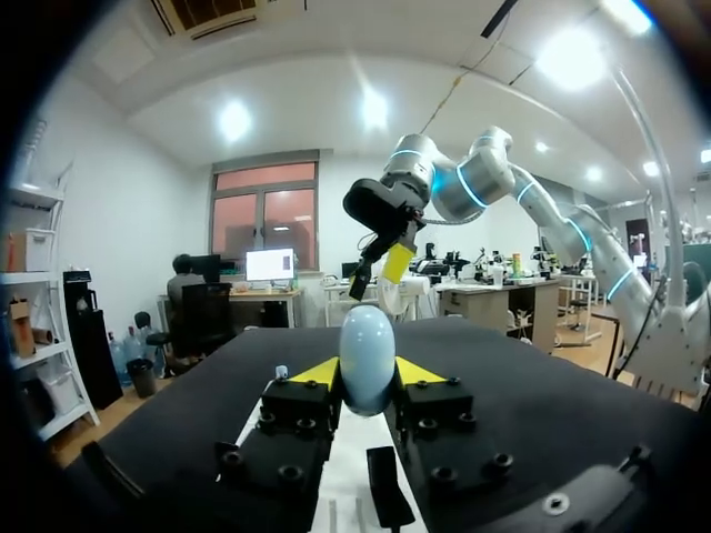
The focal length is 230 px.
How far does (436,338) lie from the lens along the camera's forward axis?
1.684 feet

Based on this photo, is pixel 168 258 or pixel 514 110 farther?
pixel 168 258

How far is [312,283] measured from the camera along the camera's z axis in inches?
102.13

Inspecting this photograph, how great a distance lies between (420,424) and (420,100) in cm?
240.7

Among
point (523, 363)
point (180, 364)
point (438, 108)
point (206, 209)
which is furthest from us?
point (206, 209)

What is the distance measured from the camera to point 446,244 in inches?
110.04

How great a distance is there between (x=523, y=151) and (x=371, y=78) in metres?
2.28

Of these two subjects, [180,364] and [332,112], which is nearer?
[180,364]

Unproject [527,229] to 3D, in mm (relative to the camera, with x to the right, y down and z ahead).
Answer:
(2445, -640, 2899)

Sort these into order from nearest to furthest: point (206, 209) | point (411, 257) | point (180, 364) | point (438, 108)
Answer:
point (411, 257) < point (180, 364) < point (438, 108) < point (206, 209)

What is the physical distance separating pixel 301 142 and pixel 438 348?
2.80m

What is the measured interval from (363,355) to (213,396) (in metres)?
0.30

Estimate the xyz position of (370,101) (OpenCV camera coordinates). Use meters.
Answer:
(0.042, -1.599, 1.778)

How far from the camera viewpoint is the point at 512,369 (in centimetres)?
30.2

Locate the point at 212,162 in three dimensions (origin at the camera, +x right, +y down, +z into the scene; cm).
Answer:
(-210.4, -149.5, 244.8)

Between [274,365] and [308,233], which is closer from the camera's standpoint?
[274,365]

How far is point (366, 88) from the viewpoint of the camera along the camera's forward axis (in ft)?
5.19

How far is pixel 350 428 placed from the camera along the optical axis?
0.21 m

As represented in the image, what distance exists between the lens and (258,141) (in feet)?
7.40

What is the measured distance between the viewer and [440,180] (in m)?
0.41

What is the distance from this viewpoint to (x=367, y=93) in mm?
1659

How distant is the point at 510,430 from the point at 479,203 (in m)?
0.38

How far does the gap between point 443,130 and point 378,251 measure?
101.90 inches
